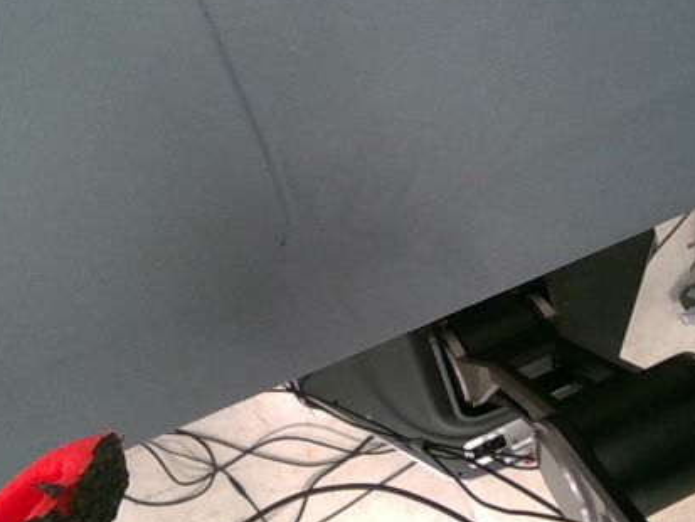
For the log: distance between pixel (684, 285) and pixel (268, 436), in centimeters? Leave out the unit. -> 101.1
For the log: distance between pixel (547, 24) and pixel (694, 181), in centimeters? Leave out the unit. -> 11.8
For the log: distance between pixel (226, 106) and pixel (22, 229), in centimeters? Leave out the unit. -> 9.0
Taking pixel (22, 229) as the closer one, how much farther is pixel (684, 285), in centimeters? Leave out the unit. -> 122.6
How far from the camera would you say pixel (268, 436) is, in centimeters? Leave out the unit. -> 139.3
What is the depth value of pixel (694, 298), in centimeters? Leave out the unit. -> 148.3
